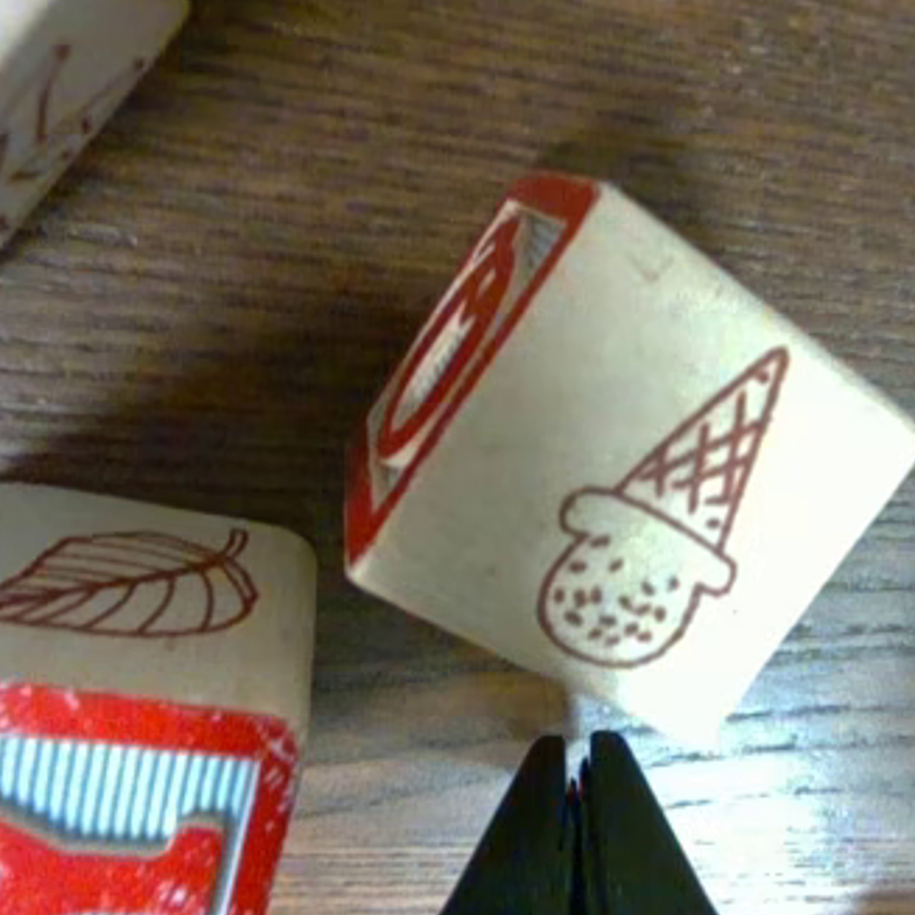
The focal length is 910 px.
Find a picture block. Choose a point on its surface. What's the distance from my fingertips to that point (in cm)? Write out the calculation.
Where the fingertips would meet: pixel (579, 783), depth: about 9.5 cm
Picture block: pixel (630, 460), depth: about 6.0 cm
Forward = object depth - fingertip depth = 6.0 - 9.5 = -3.5 cm
Right of the fingertips: about 0.4 cm
Down from the fingertips: about -3.4 cm
Total distance = sqrt(forward^2 + right^2 + down^2) = sqrt((-3.5)^2 + 0.4^2 + (-3.4)^2) = 4.9 cm
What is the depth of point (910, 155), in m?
0.090
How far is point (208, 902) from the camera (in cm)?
6.2
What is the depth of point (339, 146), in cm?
7.7
